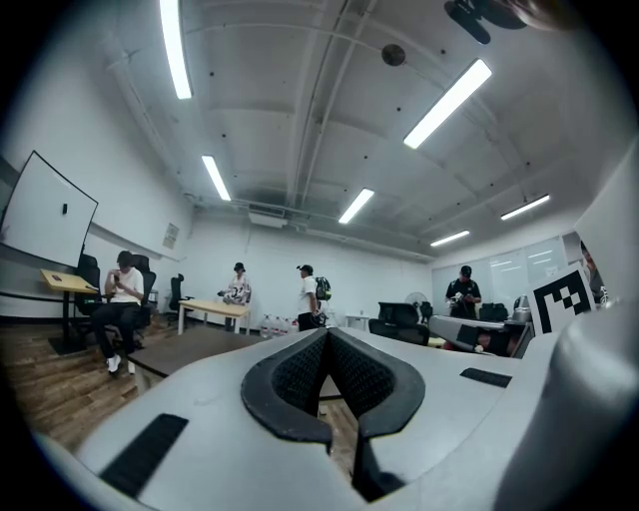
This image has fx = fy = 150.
Need depth of pixel (x=344, y=259) from the camera. Report lengths in feet. A rough figure will do.

15

Estimate the camera's range to pixel (x=399, y=182). Report lengths in feet. A rough figure will do.

10

In this picture, how far from the camera is pixel (x=198, y=236), in feet? A rough figure will do.

12

Quick one: how much further out is pixel (x=402, y=242) than pixel (x=238, y=251), in feet? A rough figure will do.

5

Pixel (x=436, y=264) is it farther from camera than pixel (x=245, y=142)? Answer yes or no.

yes

What is the distance between pixel (x=436, y=264) and pixel (x=238, y=251), measured point to point, in feet? A rough figure will do.

22

